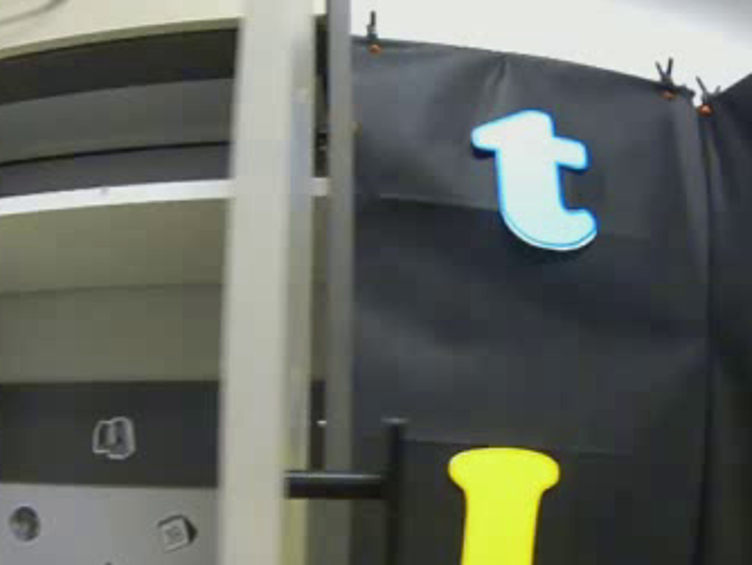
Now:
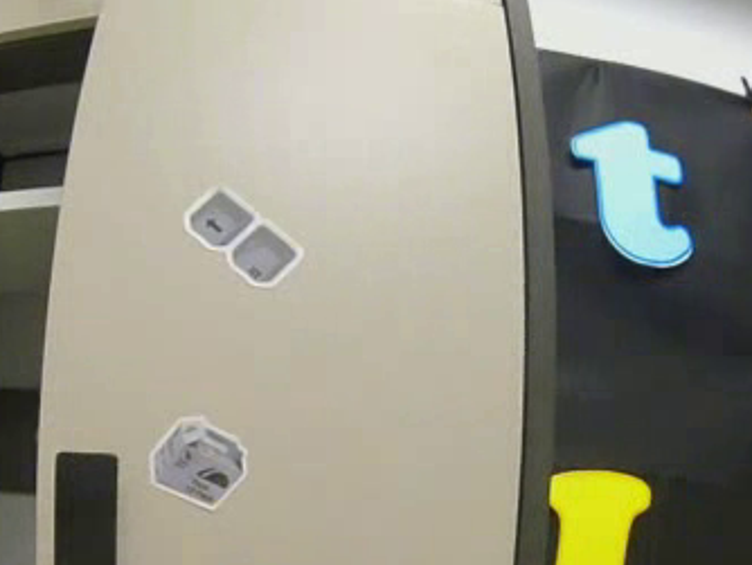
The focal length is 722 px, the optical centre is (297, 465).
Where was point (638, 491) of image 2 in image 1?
[546, 467]
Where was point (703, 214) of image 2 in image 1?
[609, 197]
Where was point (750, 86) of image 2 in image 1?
[663, 71]
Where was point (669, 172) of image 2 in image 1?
[574, 157]
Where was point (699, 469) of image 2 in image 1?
[608, 444]
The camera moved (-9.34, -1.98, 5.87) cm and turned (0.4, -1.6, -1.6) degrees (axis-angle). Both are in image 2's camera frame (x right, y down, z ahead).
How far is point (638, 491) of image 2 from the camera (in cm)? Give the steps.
In image 1: (546, 467)
Lens distortion: too large to triangulate
Depth: about 92.3 cm
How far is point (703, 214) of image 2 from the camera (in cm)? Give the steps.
In image 1: (609, 197)
Lens distortion: too large to triangulate
Depth: about 92.6 cm
